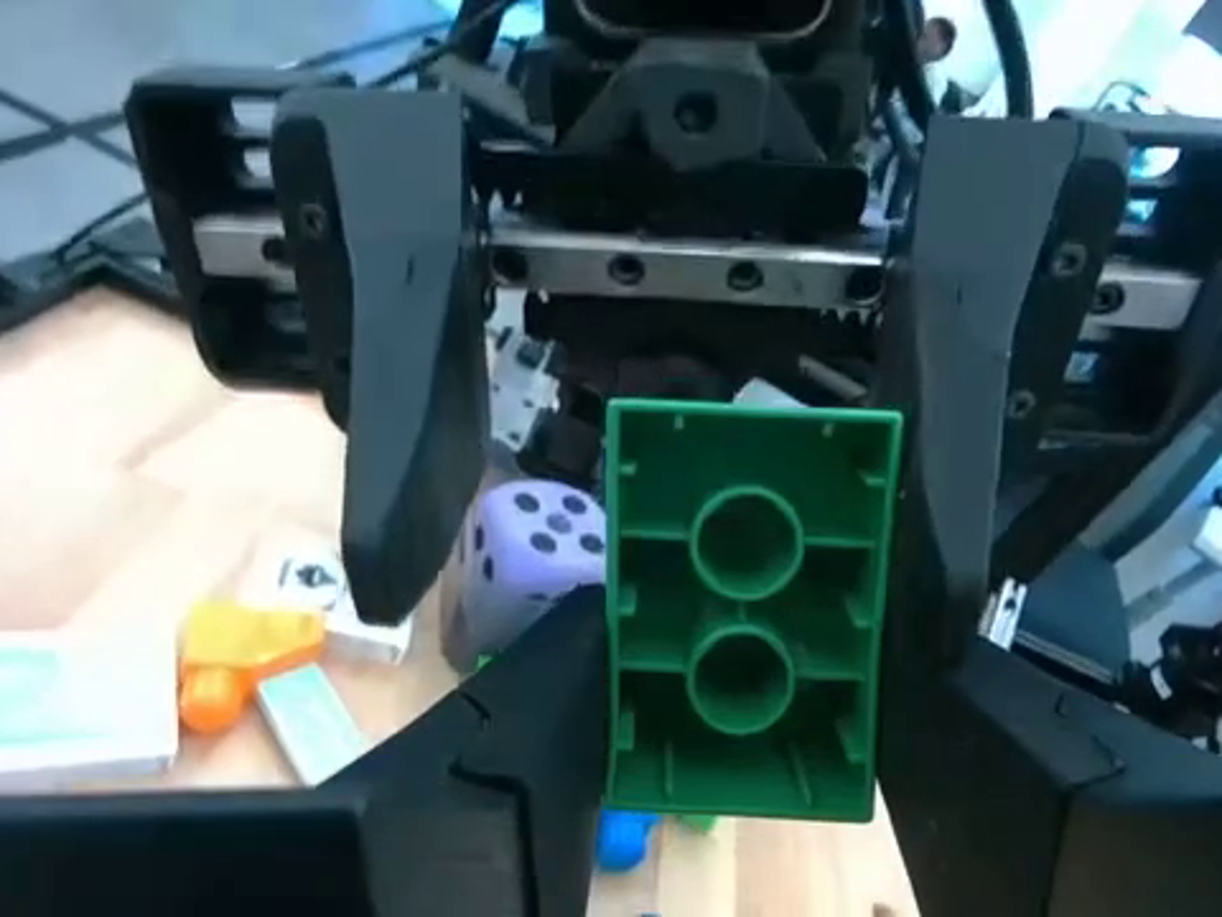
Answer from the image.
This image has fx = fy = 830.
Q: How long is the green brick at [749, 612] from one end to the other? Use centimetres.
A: 4.6
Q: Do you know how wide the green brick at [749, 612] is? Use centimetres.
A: 3.1
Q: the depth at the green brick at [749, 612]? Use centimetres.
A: 9.2
